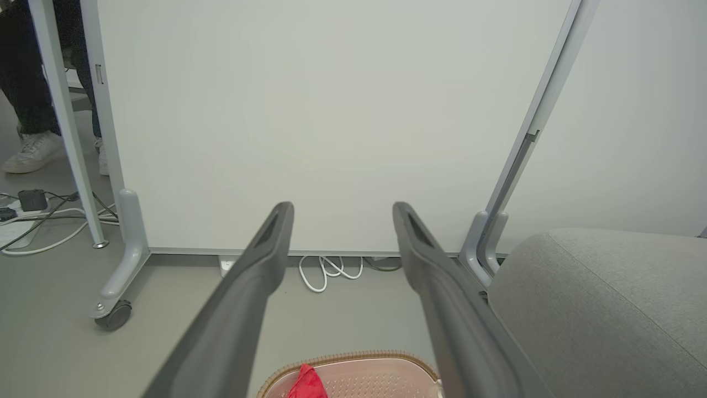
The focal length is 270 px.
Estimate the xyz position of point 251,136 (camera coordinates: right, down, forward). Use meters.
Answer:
(-0.219, -0.119, 0.592)

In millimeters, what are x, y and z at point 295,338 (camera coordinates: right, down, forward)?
(-127, 336, 607)

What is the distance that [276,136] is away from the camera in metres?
0.601

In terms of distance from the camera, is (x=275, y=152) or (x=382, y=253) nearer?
(x=275, y=152)

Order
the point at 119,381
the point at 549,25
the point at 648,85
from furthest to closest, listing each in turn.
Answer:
the point at 648,85 → the point at 549,25 → the point at 119,381

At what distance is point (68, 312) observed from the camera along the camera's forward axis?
55.7 cm

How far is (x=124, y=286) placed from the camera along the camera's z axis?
0.570m

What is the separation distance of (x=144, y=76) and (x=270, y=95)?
236mm

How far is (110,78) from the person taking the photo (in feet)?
1.623

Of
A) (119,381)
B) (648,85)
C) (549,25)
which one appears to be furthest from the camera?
(648,85)

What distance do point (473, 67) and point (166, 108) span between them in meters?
0.666

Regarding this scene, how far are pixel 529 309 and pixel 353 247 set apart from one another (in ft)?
1.448

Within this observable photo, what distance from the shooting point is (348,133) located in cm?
62.9

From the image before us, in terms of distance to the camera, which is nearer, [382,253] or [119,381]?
[119,381]

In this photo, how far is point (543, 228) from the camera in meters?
0.900

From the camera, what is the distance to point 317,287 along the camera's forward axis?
29.55 inches

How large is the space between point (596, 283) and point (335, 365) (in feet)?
1.474

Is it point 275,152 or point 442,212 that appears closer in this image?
point 275,152

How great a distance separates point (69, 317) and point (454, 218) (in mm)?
971

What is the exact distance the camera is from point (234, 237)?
2.299 ft

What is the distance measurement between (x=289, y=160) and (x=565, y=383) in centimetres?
67.2

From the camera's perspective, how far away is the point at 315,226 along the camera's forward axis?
0.729 m

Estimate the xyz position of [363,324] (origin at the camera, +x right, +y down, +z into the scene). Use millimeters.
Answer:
(29, 335, 669)
